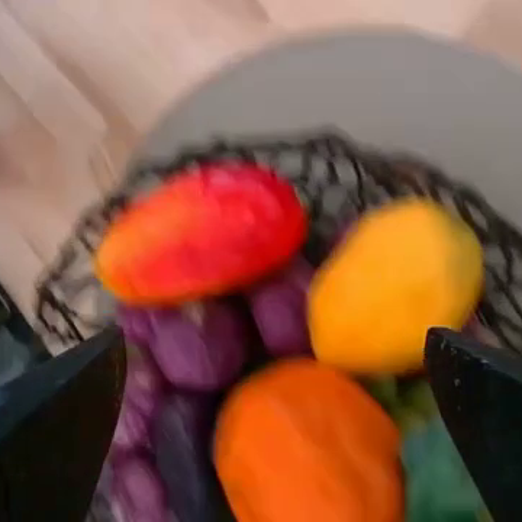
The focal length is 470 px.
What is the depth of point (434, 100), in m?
0.276
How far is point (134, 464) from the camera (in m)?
0.270
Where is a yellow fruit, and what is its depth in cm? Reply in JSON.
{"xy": [398, 282], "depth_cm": 17.1}
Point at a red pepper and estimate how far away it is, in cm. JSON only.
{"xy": [210, 232], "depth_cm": 20.4}
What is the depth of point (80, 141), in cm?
39.3
